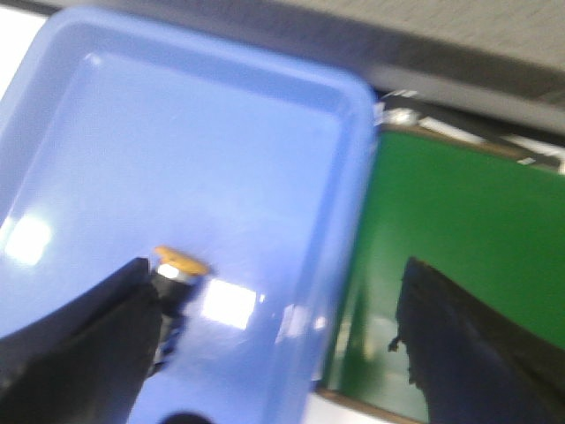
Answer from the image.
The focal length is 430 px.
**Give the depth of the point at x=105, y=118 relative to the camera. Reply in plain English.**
328 millimetres or so.

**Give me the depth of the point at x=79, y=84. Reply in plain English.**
Maybe 333 millimetres.

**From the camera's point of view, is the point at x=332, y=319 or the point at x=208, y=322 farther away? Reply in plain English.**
The point at x=208, y=322, by depth.

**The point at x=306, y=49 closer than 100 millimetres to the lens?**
No

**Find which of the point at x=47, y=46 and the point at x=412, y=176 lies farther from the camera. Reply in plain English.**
The farther one is the point at x=47, y=46.

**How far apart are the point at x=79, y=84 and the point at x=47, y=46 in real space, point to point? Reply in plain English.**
Around 34 millimetres.

